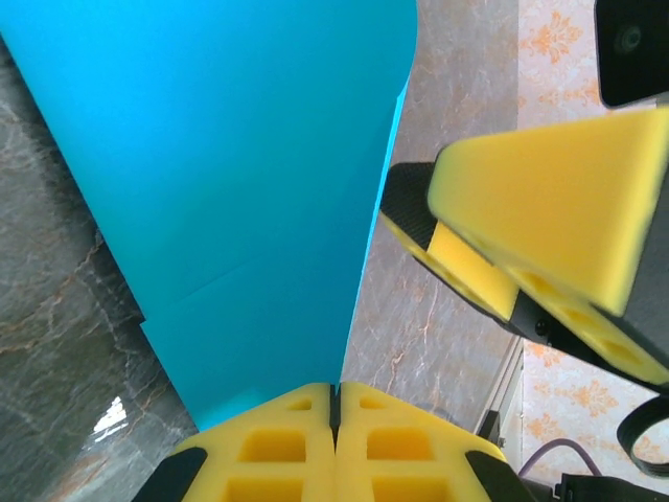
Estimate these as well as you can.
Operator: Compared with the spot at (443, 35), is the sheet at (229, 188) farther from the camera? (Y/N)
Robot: N.
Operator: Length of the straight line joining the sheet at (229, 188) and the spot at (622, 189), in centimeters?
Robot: 7.1 centimeters.
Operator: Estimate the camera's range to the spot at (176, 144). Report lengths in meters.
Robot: 0.080 meters.
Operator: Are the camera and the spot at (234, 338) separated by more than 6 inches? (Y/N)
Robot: N.
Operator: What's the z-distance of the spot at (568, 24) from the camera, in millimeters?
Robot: 508 millimeters.
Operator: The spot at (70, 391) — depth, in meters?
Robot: 0.083 meters.
